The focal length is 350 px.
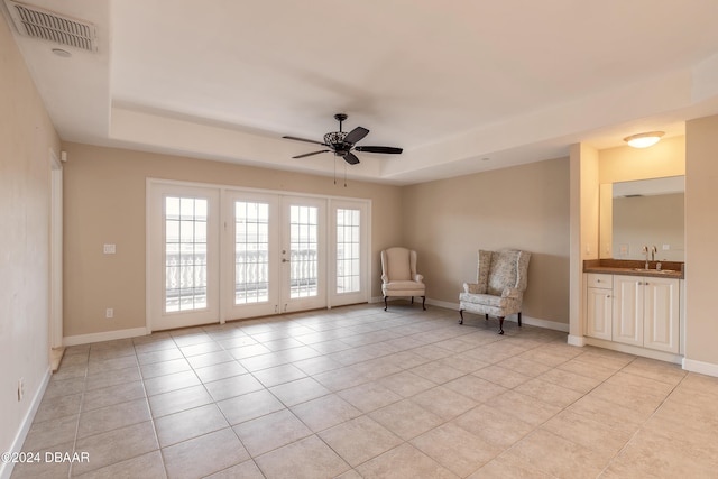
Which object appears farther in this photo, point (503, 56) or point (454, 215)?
point (454, 215)

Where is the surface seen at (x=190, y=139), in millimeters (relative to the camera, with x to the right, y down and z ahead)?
(-2246, -1328, 4613)

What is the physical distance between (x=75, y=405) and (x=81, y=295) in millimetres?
2069

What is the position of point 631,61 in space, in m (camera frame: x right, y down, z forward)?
(2.31, -1.51, 2.94)

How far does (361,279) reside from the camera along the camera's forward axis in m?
6.99

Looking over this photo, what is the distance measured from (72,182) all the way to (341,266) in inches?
166

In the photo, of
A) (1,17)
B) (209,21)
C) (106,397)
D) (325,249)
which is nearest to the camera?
(1,17)

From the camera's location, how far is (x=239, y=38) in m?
2.62

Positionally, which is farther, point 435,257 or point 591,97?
point 435,257

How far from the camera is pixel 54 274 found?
3.95 m

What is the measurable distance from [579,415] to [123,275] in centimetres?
521

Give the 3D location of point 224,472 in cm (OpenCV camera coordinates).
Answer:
(-75, 131, 195)

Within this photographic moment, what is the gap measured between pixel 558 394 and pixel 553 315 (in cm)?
243

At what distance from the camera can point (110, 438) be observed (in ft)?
7.53

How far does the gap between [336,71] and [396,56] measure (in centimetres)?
57

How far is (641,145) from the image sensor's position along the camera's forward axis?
154 inches

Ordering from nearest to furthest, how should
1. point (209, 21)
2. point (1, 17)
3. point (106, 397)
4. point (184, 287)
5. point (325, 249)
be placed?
point (1, 17) → point (209, 21) → point (106, 397) → point (184, 287) → point (325, 249)

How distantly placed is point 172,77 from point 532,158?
15.3 feet

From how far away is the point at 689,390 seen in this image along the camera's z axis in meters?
2.99

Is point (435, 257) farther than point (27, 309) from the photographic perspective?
Yes

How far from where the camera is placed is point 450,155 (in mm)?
5258

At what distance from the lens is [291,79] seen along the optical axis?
3.27 meters

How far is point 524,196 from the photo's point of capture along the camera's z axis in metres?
5.43
